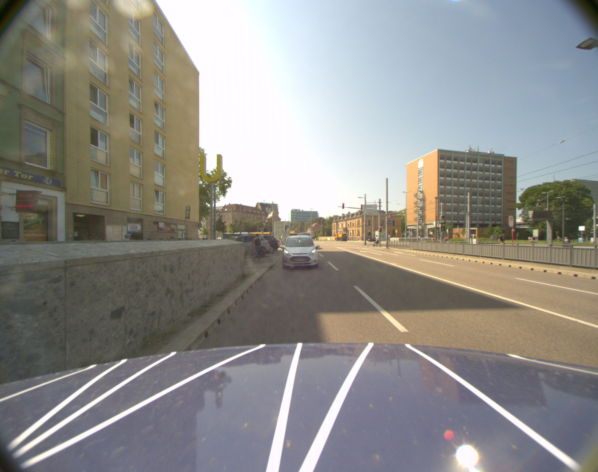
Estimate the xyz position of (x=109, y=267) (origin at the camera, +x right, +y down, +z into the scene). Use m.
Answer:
(-2.17, 0.33, 2.39)

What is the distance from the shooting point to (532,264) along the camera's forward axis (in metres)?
10.3

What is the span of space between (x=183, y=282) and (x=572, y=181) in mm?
112524

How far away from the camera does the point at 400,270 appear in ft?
30.7

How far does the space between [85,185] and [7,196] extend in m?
3.53

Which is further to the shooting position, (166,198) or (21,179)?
(166,198)

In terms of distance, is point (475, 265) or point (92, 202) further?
point (92, 202)

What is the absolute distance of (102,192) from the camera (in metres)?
14.0

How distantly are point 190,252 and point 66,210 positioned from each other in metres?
13.4

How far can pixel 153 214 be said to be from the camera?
18726mm

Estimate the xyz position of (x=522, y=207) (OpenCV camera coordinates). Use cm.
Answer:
(8160, -1116, 7702)

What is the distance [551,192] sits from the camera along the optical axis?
65.1m

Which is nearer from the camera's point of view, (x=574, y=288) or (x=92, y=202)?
(x=574, y=288)

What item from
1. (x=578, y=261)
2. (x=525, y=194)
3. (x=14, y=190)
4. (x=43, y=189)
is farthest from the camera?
(x=525, y=194)

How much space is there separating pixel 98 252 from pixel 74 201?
11456 millimetres

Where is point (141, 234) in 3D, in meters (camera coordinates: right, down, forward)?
(-13.26, -0.33, 17.57)

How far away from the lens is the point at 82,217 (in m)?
13.3

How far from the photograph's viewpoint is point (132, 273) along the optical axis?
2575mm

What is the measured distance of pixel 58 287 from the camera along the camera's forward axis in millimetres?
1793

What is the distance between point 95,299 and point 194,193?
2695 centimetres

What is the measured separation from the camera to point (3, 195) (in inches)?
367

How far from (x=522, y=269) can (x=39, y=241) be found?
2422 centimetres

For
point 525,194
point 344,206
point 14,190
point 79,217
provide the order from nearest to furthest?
point 14,190, point 79,217, point 344,206, point 525,194
